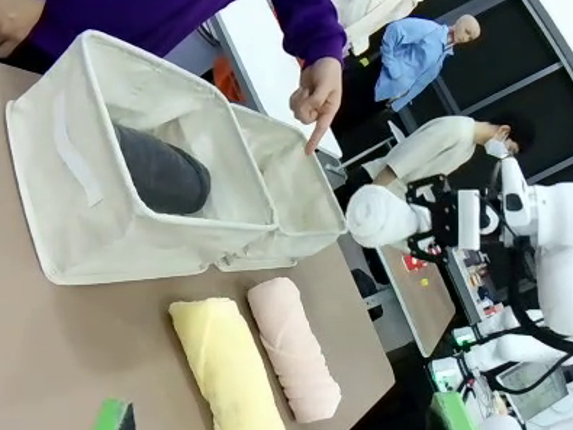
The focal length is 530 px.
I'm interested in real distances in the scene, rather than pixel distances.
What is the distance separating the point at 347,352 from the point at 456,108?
3486mm

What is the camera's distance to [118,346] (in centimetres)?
51.0

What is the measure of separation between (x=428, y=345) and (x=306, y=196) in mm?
1282

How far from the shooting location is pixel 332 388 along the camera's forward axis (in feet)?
2.39

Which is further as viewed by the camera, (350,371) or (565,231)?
(350,371)

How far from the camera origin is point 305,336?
2.430 ft

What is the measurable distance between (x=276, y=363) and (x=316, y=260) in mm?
387

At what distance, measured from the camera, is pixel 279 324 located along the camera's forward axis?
735mm

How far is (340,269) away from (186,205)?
613mm

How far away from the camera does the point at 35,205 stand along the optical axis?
0.48 metres

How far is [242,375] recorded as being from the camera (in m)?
0.56

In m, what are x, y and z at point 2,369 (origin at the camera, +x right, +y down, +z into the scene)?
(-0.235, 0.123, 0.377)

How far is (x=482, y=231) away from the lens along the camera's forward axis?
655mm

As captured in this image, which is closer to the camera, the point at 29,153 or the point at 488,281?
the point at 29,153

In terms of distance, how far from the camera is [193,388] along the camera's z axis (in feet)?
1.89

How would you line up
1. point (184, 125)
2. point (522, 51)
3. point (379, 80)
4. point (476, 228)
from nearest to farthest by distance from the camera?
point (476, 228) < point (184, 125) < point (379, 80) < point (522, 51)

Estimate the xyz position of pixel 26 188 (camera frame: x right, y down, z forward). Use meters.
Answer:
(-0.261, -0.031, 0.487)

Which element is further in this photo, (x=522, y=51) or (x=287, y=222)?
(x=522, y=51)

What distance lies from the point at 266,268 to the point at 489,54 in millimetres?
3746

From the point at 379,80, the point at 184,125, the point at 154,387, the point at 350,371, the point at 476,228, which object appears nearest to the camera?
the point at 154,387

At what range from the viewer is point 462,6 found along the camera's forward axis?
4.02 metres

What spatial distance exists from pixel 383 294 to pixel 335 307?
1.18 m

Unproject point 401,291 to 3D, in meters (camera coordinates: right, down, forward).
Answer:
(0.448, 0.292, 2.004)
